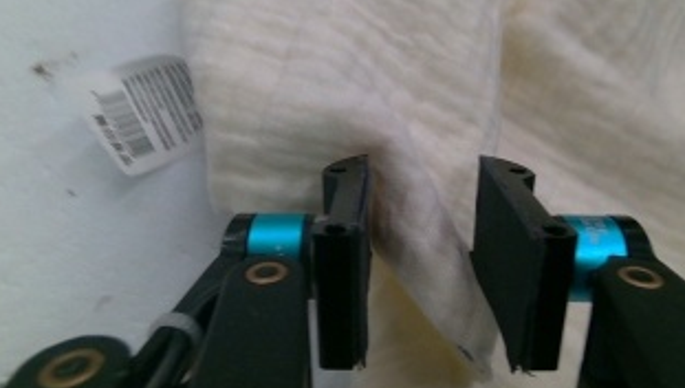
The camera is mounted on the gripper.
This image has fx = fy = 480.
farther from lens, the surface at (567, 206) or the surface at (382, 336): surface at (567, 206)
farther target (the surface at (133, 78), the surface at (216, 230)): surface at (133, 78)
the surface at (316, 166) camera range (cm): 11.0
camera depth of the surface at (492, 289) (cm): 8.9
straight-line distance the surface at (408, 76) to the surface at (133, 78) (cm): 8.6
direct distance the surface at (382, 336)–the surface at (216, 230) (cm): 5.1
the surface at (408, 76) distance to camera (cm): 12.8
